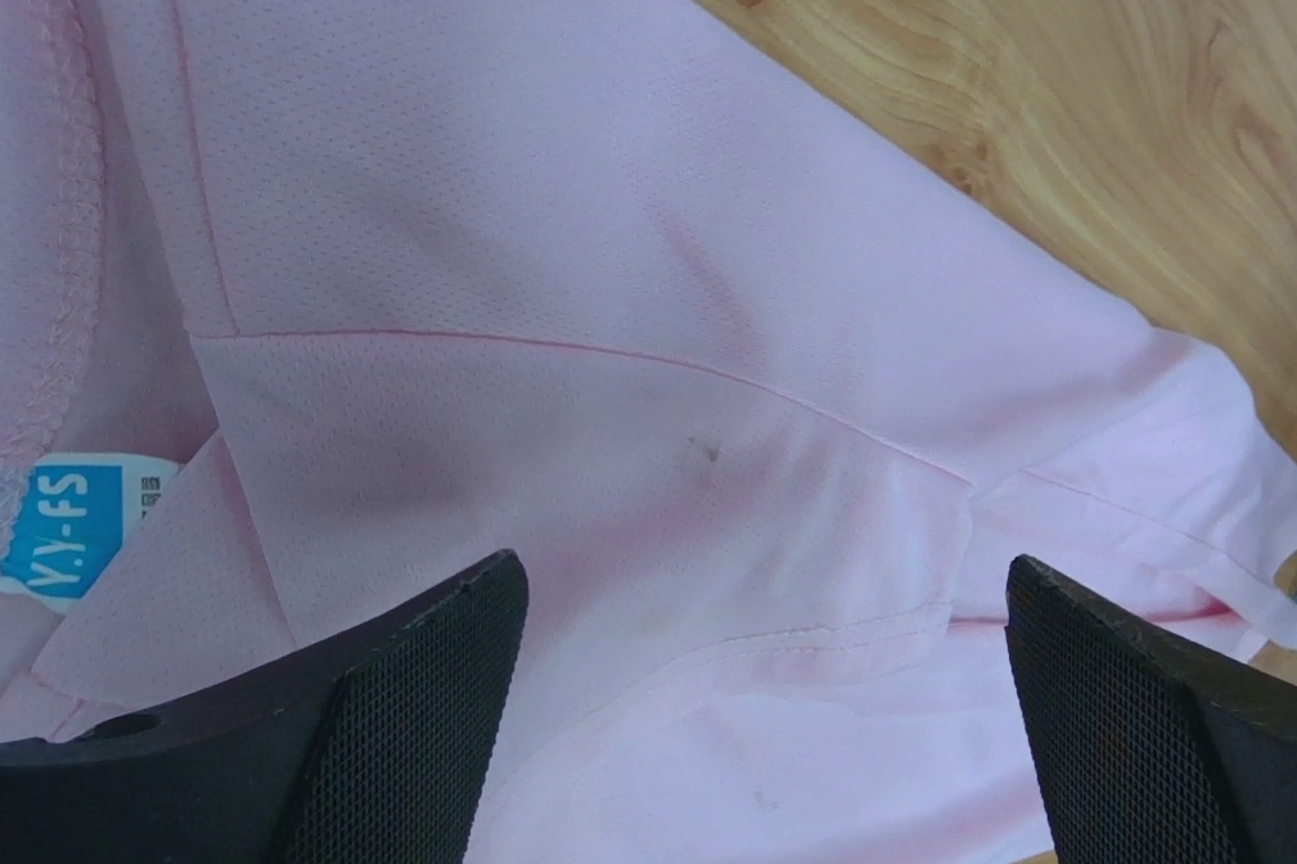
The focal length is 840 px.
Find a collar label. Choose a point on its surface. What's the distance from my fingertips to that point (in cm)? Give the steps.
Where the fingertips would meet: pixel (762, 570), depth ≈ 14.9 cm
Collar label: pixel (72, 527), depth ≈ 13.1 cm
Ahead = object depth - fingertip depth = 13.1 - 14.9 = -1.8 cm
Right of the fingertips ≈ -11.0 cm
Down from the fingertips ≈ -0.9 cm
Distance = sqrt(ahead^2 + right^2 + down^2) = sqrt((-1.8)^2 + (-11.0)^2 + (-0.9)^2) = 11.2 cm
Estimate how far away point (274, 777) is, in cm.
7.3
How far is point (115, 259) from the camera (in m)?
0.126
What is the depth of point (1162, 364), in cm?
29.7
